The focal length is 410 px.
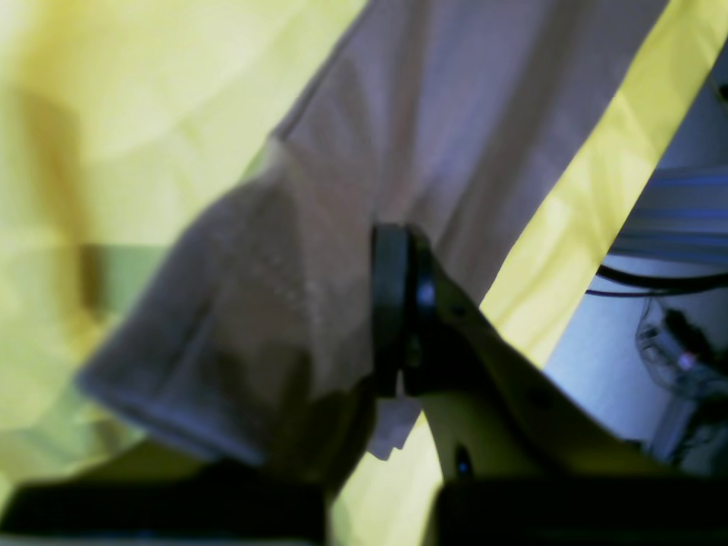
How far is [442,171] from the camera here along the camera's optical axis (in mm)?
181

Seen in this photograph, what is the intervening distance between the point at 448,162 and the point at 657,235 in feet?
0.821

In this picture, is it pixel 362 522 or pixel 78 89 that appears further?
pixel 362 522

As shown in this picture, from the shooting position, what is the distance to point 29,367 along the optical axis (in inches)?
5.74

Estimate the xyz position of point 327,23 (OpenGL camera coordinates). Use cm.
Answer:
(-1.5, 10.0, -16.6)

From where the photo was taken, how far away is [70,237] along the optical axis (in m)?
0.144

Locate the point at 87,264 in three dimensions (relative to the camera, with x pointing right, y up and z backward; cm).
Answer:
(-9.7, 0.3, -14.7)

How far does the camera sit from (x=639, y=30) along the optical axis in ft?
0.756

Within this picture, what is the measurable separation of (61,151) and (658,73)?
1.055 feet

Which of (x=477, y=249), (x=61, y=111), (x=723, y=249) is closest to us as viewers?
(x=61, y=111)

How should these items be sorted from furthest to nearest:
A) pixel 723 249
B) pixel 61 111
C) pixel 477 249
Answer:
1. pixel 723 249
2. pixel 477 249
3. pixel 61 111

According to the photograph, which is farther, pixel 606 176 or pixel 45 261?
pixel 606 176

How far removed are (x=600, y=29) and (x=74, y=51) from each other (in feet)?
0.803

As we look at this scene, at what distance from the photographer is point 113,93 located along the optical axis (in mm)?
142

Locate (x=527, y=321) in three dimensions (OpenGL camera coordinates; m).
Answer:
(0.096, -0.028, -0.237)

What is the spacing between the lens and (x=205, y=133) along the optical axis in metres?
0.155

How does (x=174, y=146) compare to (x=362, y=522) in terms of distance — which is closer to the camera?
(x=174, y=146)

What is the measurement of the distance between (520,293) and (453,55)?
129 mm

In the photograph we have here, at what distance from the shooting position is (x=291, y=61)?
0.162 metres

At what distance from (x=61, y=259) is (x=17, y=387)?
48 mm

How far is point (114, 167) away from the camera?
14.5cm

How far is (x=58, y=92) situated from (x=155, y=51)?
33mm

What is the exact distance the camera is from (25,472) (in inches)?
5.93
